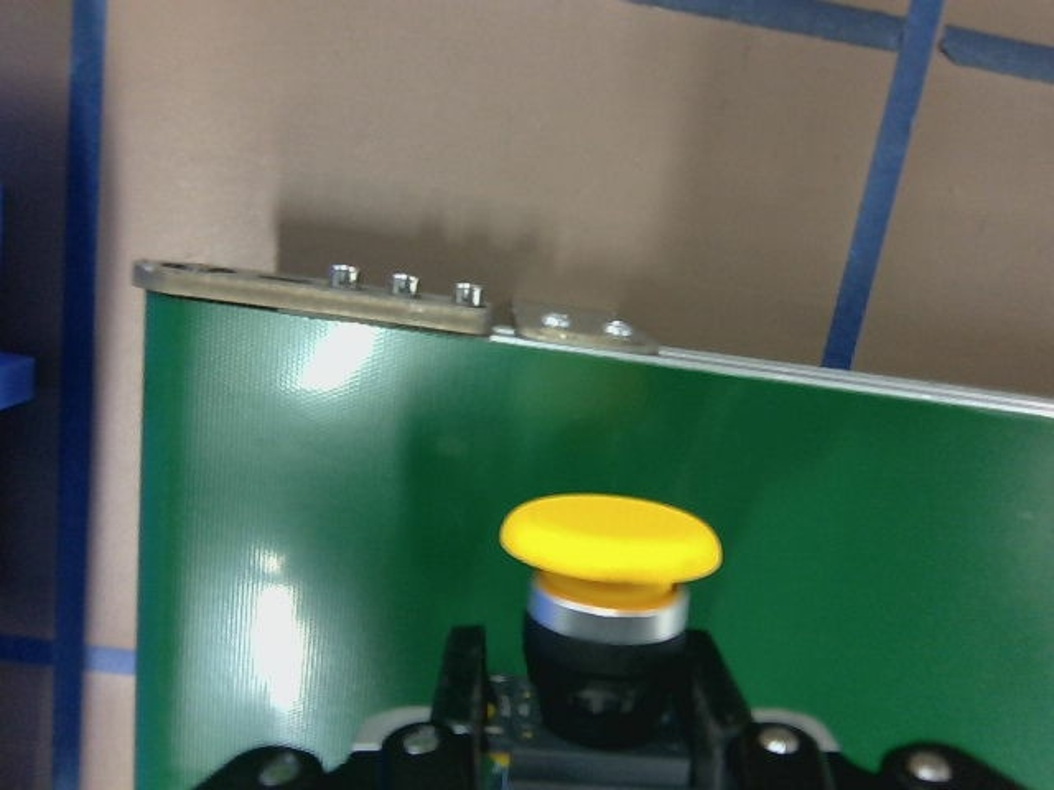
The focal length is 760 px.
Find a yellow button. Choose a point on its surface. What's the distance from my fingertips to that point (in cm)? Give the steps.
Where the fingertips would meet: at (590, 671), depth ≈ 16.0 cm
Yellow button: at (620, 542), depth ≈ 14.0 cm
Forward = object depth - fingertip depth = 14.0 - 16.0 = -2.0 cm
Right of the fingertips ≈ 0.4 cm
Down from the fingertips ≈ -3.1 cm
Total distance = √(forward² + right² + down²) = √((-2.0)² + 0.4² + (-3.1)²) = 3.7 cm
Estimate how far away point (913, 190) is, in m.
0.24
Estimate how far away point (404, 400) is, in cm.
17.4
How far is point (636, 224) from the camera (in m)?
0.24
